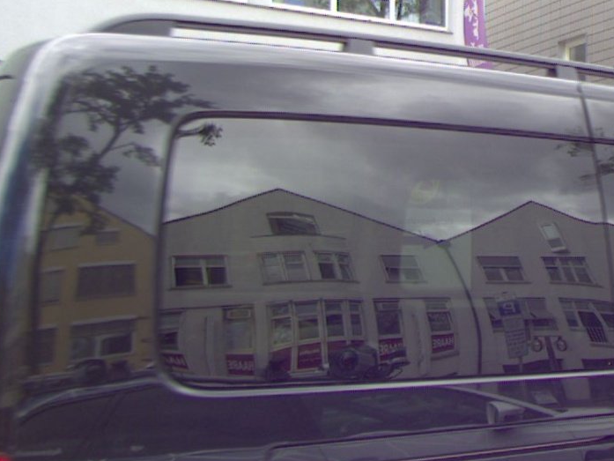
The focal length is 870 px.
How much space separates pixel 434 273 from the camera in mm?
3010

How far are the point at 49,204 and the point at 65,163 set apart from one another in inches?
2.9

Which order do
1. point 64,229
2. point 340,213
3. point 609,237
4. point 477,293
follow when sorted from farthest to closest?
point 477,293
point 609,237
point 340,213
point 64,229

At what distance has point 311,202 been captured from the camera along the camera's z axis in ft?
6.25

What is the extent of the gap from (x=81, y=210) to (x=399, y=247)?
0.59m

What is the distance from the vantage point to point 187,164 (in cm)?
179

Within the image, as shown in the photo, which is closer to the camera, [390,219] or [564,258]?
[390,219]

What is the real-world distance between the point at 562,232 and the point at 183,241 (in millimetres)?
1216

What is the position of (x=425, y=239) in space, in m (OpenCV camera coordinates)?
(0.26, 0.02, 1.92)

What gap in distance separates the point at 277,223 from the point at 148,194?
0.27m

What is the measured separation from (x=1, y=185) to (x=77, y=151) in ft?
0.50

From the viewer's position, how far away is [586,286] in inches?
93.2

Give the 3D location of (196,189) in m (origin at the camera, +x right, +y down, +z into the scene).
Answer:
(-0.20, -0.07, 1.76)

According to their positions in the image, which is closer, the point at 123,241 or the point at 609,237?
the point at 123,241

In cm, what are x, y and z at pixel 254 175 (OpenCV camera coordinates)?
(-10, -11, 193)

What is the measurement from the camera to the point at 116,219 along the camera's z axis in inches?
66.3

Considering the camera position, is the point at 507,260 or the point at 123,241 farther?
the point at 507,260

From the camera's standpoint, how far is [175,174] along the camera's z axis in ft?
5.76

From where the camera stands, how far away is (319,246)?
1.86 meters

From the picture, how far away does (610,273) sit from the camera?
2.40 m

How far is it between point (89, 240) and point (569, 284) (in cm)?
134

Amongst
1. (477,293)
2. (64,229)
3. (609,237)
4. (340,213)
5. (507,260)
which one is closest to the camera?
(64,229)

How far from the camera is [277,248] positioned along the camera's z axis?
5.80 feet
